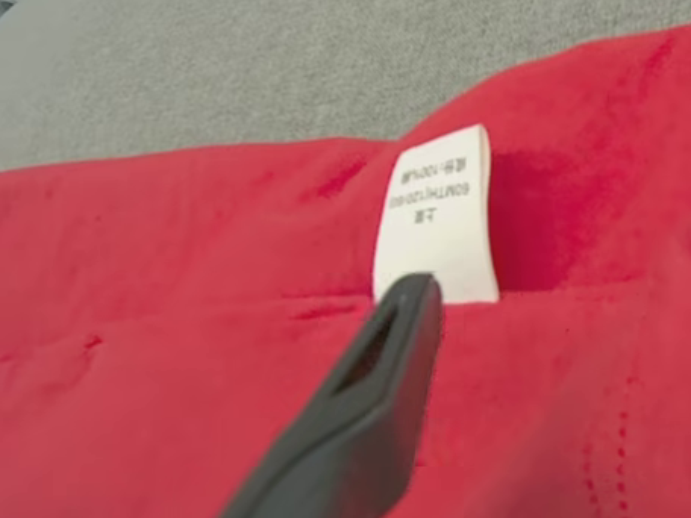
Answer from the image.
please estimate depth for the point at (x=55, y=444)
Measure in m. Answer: about 0.21 metres
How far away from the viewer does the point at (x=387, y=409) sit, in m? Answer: about 0.09 metres
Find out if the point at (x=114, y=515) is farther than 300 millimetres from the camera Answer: no
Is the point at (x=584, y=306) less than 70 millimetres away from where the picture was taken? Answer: no
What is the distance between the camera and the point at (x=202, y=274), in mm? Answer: about 211 millimetres
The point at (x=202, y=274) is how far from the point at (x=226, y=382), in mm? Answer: about 40 millimetres
